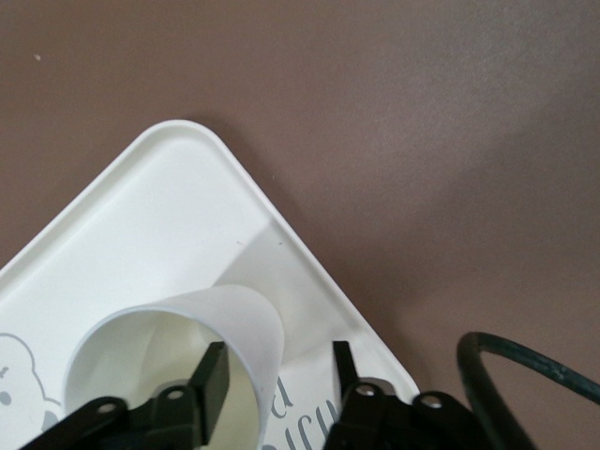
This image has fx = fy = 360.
Depth estimate for pixel (x=571, y=277), please.
18.1 centimeters, roughly.
the depth at pixel (x=584, y=217)?
Close to 17.8 centimeters.
Does the cup at (x=168, y=347) lie beyond 30 centimeters of the camera? (Y/N)
N
